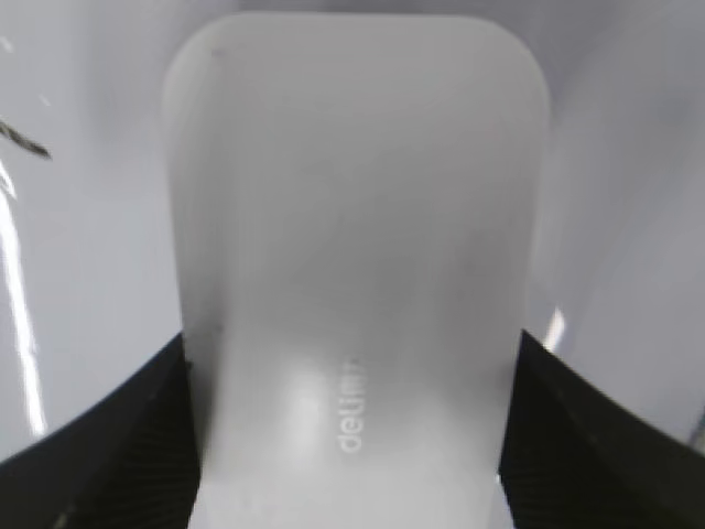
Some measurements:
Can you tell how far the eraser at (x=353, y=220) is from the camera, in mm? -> 95 millimeters
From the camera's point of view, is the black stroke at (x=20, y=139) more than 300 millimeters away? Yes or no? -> no
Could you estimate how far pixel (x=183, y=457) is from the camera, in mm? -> 96 millimeters
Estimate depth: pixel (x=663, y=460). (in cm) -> 7.0 centimeters
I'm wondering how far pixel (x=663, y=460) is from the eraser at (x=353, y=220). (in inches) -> 2.2 inches
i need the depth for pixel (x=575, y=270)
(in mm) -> 175 millimeters
